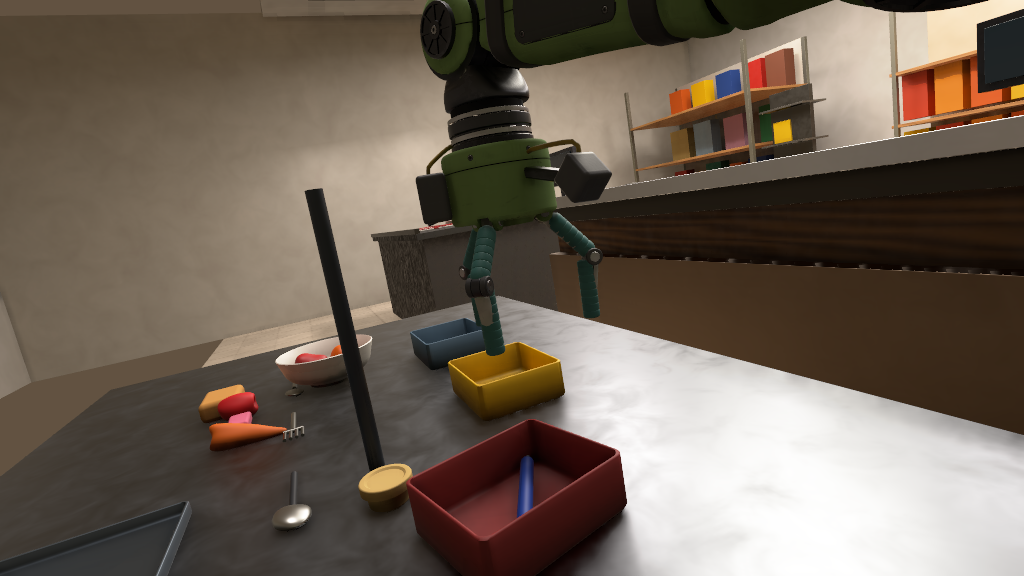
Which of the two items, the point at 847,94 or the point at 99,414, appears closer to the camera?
the point at 99,414

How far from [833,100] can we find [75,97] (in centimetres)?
979.4

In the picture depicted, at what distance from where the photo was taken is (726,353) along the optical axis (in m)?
1.199

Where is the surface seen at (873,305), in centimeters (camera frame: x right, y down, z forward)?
(62.2, 3.0, 86.0)

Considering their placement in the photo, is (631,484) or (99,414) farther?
(99,414)

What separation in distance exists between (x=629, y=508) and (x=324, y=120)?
753.3 cm

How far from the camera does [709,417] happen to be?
49.5 cm

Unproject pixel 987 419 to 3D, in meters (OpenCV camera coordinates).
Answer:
(0.709, 0.196, 0.745)

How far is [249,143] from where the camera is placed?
6618mm

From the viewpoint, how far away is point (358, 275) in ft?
23.960

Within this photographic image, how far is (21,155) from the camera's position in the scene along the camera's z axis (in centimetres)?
573.4

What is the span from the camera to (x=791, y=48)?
20.912 ft

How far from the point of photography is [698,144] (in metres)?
7.929

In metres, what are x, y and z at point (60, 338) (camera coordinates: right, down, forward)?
(-5.431, 0.607, 6.011)

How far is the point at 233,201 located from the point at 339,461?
7.124 m

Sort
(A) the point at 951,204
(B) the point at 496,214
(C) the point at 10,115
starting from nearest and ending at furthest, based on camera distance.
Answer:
(B) the point at 496,214 < (A) the point at 951,204 < (C) the point at 10,115

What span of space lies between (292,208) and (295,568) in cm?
723.3

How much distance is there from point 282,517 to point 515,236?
3.797 meters

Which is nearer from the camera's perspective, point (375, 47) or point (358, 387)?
point (358, 387)

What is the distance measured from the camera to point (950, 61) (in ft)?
14.965

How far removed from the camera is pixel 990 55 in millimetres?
2047

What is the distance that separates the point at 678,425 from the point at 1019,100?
6.382m

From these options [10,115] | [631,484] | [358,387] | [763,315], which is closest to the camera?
[631,484]
